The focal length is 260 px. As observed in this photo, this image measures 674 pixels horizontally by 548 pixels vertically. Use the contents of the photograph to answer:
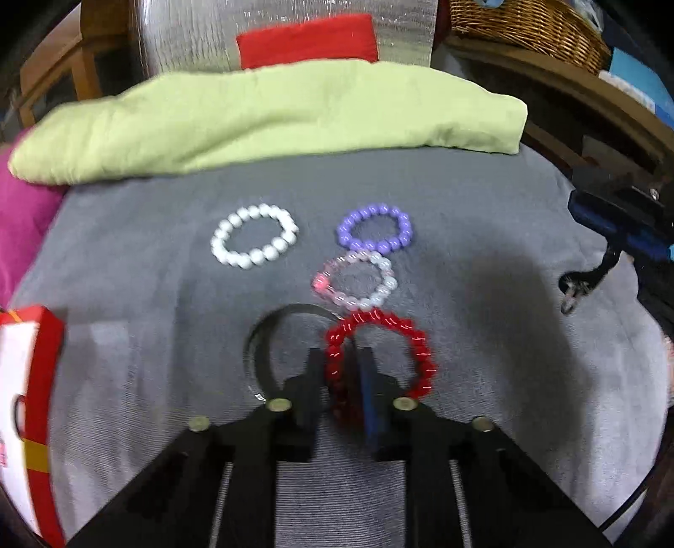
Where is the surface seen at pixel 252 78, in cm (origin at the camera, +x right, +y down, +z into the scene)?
(-10.9, -27.2, 23.9)

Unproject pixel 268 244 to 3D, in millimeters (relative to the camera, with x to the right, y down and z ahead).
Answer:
(-49, -33, 181)

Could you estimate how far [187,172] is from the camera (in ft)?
0.853

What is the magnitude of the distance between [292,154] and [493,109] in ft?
0.996

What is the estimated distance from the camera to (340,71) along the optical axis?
10.93 inches

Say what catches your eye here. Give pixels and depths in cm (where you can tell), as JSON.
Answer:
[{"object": "black band", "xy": [263, 337]}, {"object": "red bead bracelet", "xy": [380, 353]}, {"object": "grey blanket", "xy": [484, 236], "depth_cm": 19.1}]

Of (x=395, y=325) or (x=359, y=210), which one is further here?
(x=359, y=210)

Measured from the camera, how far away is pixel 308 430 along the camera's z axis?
6.9 cm

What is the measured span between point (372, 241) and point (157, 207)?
0.230 metres

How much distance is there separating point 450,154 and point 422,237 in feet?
0.632

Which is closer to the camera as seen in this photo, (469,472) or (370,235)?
(469,472)

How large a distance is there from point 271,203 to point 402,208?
112 mm

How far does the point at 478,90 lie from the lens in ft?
0.870

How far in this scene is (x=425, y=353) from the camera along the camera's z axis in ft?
0.416

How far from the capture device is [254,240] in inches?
7.24

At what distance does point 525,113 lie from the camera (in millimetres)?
259

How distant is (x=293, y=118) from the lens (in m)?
0.256

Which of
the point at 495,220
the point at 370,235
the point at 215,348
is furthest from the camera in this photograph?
the point at 495,220
